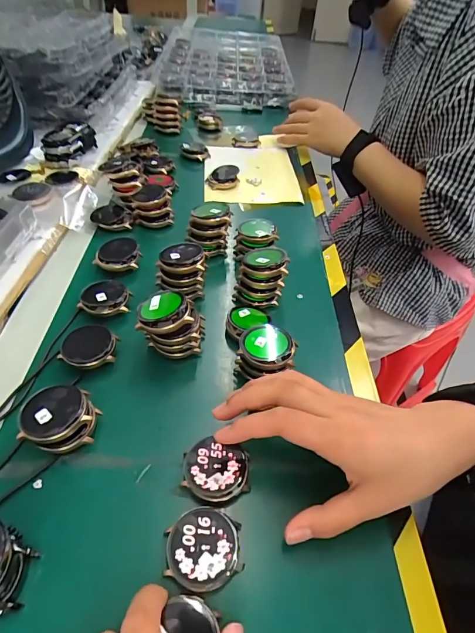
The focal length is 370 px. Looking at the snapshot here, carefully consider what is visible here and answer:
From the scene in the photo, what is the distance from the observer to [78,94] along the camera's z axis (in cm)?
64.5

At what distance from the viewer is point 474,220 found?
19.23 inches

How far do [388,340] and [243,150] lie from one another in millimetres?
463

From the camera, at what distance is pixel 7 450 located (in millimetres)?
269

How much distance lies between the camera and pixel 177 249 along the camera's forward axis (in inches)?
14.28

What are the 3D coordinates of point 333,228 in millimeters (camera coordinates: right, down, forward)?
(213, -196, 823)

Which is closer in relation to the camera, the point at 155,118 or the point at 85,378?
the point at 85,378

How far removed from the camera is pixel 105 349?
313mm

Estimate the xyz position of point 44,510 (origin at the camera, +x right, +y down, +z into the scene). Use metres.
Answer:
(-0.128, 0.129, 0.246)

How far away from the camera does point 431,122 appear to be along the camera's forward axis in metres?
0.492

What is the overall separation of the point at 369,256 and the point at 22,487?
669 millimetres

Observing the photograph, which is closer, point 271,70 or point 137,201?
point 137,201

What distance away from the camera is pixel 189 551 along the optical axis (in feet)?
0.737

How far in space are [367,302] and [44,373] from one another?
0.575 m

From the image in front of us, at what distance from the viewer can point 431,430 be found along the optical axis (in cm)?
24.5

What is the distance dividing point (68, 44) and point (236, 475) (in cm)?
68.7

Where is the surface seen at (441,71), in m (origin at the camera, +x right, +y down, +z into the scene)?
(0.260, -0.313, 0.473)

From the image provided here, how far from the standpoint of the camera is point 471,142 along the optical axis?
0.441m

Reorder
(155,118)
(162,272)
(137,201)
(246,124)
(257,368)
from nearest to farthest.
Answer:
(257,368)
(162,272)
(137,201)
(155,118)
(246,124)

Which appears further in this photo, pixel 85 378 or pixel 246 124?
pixel 246 124

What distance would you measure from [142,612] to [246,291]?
0.261 metres

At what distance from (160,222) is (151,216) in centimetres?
1.4

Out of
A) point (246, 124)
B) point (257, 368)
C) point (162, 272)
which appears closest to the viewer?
point (257, 368)
